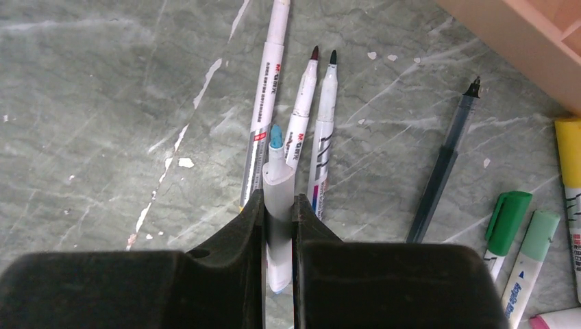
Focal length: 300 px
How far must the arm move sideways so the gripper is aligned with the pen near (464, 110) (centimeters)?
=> right 9.6
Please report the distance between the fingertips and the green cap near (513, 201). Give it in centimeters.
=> 13.5
